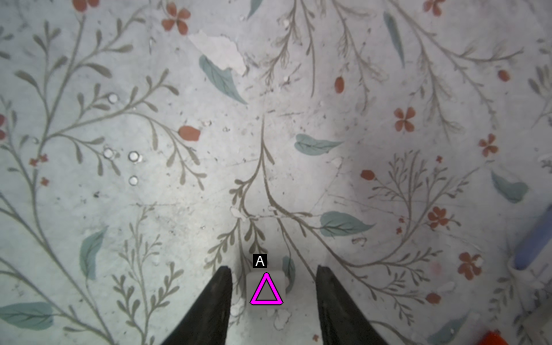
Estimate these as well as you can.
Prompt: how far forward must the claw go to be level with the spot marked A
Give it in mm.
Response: 7

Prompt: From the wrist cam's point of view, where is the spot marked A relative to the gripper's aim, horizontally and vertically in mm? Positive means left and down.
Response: [+5, +18]

